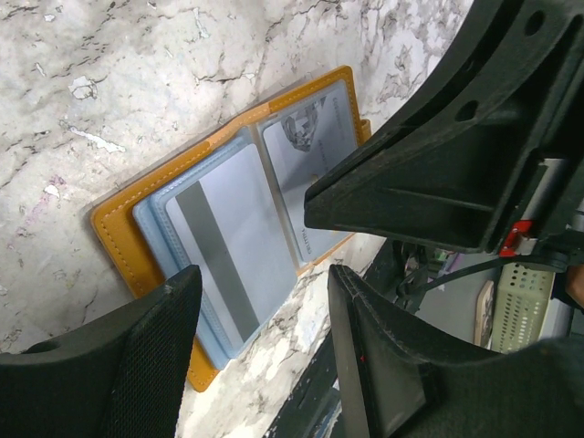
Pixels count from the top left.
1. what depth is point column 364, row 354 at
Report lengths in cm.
8.9 centimeters
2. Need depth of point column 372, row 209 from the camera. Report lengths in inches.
6.9 inches
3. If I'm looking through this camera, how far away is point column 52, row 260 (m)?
0.128 meters
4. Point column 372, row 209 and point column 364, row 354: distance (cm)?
9.4 centimeters
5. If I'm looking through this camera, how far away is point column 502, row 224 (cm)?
16.5 centimeters
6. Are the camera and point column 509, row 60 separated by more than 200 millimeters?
No
